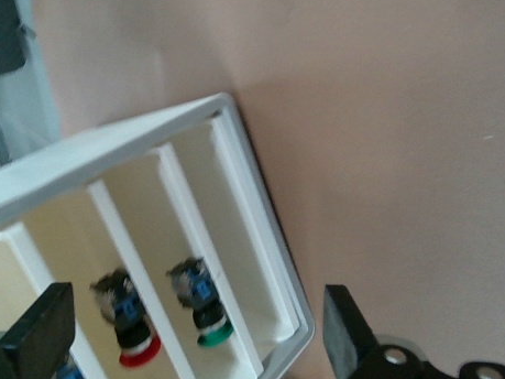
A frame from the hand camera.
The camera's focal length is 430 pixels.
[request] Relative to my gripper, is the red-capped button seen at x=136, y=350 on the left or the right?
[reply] left
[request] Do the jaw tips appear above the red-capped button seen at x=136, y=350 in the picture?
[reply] yes
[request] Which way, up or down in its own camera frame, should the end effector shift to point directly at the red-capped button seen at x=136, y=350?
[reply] down
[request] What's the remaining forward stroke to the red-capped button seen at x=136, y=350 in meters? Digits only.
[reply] 0.190
